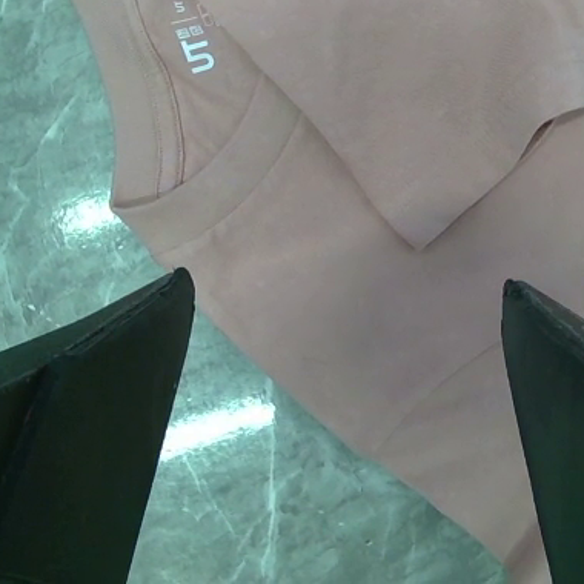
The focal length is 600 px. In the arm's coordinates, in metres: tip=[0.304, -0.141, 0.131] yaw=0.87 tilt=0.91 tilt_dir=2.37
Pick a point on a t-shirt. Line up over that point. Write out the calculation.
T-shirt: at (343, 37)
Spot straight below the gripper: (333, 266)
Error right in the picture: about 0.003 m
Error up in the picture: about 0.099 m
Picture right, in the arm's axes = (cos(yaw), sin(yaw)) = (cos(0.87), sin(0.87)) = (0.645, 0.764)
Picture up, in the arm's axes = (-sin(yaw), cos(yaw)) = (-0.764, 0.645)
Move = error right * picture right + error up * picture up = 0.003 * (0.645, 0.764) + 0.099 * (-0.764, 0.645) = (-0.074, 0.066) m
Target = tip + move = (0.304, -0.141) + (-0.074, 0.066) = (0.230, -0.075) m
Distance to move = sqrt((-0.074)^2 + 0.066^2) = 0.099 m
Lined up to begin with (within 0.02 m)? 0.099 >= 0.02, so no
